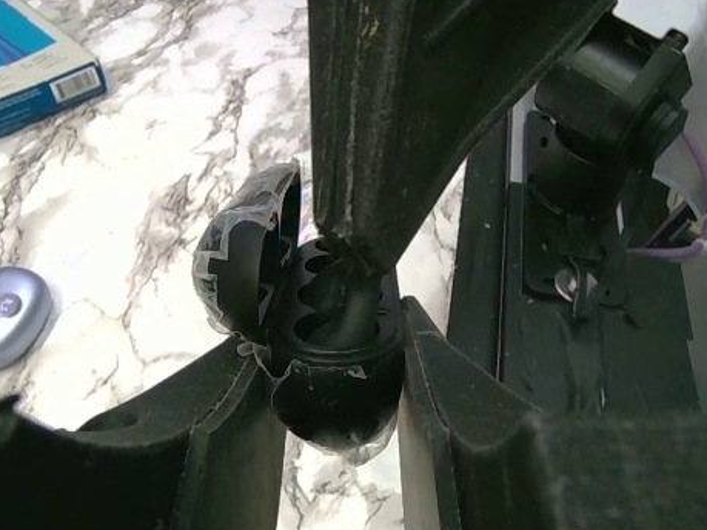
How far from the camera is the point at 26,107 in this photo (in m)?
0.46

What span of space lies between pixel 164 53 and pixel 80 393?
33.6 cm

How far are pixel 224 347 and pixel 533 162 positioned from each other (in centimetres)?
39.9

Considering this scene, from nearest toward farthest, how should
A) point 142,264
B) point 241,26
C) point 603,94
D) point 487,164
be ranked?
point 603,94, point 142,264, point 487,164, point 241,26

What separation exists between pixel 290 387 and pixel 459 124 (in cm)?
5.3

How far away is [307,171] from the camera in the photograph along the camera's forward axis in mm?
465

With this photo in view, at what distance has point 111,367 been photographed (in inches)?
13.99

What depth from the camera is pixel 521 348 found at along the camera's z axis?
0.38 metres

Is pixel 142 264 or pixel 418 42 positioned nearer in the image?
pixel 418 42

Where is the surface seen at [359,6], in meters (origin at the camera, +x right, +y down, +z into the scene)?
(0.001, -0.038, 0.087)

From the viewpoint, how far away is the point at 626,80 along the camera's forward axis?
0.34 meters

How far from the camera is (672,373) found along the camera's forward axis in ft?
1.23

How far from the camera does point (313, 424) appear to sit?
101 millimetres

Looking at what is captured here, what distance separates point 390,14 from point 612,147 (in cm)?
31.3

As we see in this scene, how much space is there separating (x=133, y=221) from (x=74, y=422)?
0.481ft

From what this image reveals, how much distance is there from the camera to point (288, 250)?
4.47 inches

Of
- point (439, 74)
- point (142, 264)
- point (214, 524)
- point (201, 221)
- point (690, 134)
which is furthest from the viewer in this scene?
point (690, 134)

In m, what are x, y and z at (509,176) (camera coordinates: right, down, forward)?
(0.125, -0.072, 0.481)

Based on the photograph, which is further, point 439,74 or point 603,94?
point 603,94

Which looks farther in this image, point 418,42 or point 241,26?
point 241,26

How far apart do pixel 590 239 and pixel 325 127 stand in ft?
1.24

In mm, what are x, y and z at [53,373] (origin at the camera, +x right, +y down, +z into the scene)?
(-172, 62, 351)

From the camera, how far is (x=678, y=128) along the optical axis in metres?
0.35
